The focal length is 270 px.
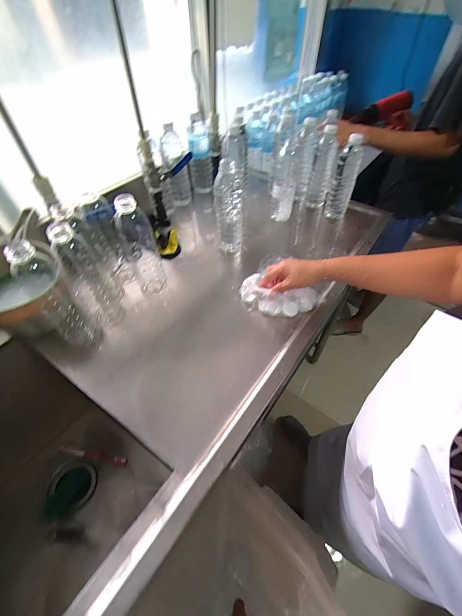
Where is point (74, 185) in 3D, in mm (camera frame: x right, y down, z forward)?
(-628, -484, 1194)

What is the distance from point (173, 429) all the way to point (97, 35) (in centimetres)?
95.2

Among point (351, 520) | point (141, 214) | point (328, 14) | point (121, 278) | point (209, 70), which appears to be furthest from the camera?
point (328, 14)

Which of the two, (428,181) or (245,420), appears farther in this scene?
(428,181)

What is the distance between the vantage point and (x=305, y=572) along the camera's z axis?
378 millimetres

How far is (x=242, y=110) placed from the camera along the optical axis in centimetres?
98.4

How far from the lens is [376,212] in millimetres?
830

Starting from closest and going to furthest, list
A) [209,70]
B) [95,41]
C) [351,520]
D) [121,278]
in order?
[351,520], [121,278], [95,41], [209,70]

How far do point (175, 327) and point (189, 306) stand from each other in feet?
0.214

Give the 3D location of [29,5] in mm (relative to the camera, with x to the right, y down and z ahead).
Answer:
(-458, -689, 723)

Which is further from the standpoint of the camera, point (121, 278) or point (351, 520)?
point (121, 278)

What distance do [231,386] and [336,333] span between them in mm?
1269

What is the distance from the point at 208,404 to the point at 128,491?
1.396ft

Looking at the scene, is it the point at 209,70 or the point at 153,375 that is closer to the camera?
the point at 153,375

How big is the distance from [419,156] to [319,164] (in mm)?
362

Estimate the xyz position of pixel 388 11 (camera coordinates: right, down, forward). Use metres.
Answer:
(0.661, -1.220, 1.200)

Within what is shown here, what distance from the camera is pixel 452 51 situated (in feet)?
3.152

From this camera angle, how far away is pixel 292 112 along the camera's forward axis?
1.086 m

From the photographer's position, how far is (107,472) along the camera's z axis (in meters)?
0.703

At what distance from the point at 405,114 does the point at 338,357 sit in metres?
1.171

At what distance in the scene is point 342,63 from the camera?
1.280 metres

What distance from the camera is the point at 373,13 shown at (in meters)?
1.206

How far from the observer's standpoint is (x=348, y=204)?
32.00 inches
